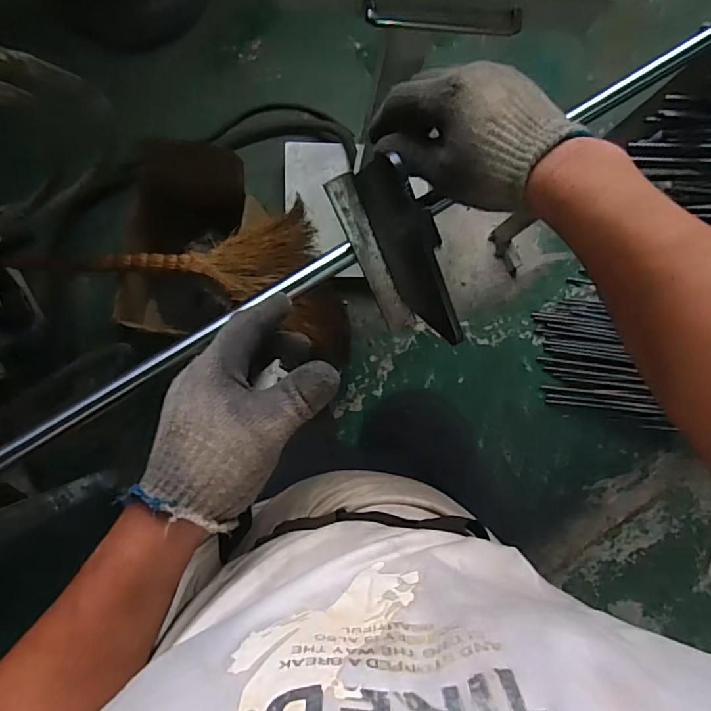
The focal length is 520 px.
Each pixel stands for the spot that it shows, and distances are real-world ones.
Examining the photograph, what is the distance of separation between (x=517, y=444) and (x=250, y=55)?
1389 mm

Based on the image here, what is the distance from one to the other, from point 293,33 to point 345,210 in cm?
134.9

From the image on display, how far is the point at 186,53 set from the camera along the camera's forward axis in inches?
58.91

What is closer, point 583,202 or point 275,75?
point 583,202

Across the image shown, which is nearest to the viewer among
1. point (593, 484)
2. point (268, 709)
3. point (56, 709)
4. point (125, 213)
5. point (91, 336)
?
point (268, 709)

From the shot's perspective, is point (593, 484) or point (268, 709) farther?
point (593, 484)

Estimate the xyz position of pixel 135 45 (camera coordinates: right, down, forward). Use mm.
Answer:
(-631, -888, 1476)

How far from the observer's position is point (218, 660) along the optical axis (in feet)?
0.757

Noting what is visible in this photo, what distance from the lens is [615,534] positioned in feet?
5.205

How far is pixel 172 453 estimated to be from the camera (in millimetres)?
310

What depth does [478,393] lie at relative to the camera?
5.019ft

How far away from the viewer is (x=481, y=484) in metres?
1.510

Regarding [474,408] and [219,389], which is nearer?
[219,389]

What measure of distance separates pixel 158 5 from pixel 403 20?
1.215m

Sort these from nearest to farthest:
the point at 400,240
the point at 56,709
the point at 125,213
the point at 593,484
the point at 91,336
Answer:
the point at 56,709 → the point at 400,240 → the point at 125,213 → the point at 91,336 → the point at 593,484

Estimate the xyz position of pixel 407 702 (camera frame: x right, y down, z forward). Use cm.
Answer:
(2.0, 13.7, 20.5)

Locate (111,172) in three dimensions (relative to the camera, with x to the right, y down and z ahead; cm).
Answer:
(-54.3, -40.7, 114.7)

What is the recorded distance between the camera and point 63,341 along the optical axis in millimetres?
1396

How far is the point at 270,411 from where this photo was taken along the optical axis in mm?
320

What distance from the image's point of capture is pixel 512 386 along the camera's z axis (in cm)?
156.1

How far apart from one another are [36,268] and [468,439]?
1249mm

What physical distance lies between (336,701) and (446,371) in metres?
1.358

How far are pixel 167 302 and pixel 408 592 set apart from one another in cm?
129.9
